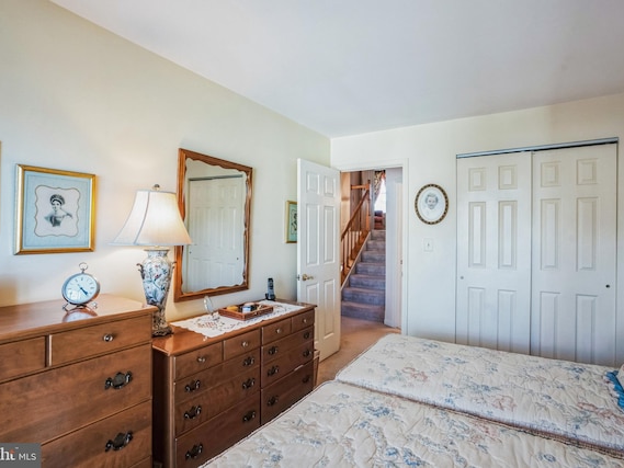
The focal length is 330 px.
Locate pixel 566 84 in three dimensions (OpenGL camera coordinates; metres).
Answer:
(1.86, 1.09, -2.42)

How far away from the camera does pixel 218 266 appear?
2.49 meters

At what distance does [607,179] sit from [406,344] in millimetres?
2118

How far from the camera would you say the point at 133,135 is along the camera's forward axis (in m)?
1.95

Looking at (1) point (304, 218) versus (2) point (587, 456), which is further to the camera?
(1) point (304, 218)

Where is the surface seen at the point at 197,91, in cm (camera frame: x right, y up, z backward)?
(-79, 98, -232)

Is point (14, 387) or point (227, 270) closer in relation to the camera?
point (14, 387)

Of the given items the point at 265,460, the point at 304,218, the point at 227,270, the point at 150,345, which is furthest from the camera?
the point at 304,218

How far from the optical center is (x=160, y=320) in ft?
6.09

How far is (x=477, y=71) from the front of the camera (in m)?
2.24

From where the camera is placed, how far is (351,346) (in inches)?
158

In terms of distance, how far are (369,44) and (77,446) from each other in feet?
7.77

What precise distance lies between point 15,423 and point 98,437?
312 millimetres

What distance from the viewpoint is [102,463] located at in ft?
4.54

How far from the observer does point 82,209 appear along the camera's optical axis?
173 centimetres

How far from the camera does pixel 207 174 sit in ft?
7.84

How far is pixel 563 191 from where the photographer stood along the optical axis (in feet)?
9.16

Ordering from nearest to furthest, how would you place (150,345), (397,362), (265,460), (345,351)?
(265,460)
(150,345)
(397,362)
(345,351)

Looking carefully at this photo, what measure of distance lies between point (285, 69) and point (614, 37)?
1899mm

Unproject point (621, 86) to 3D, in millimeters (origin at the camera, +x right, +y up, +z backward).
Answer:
(2287, 1095, -2447)

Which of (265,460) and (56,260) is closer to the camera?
(265,460)

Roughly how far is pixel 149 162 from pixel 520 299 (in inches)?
123

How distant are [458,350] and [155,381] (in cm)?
180
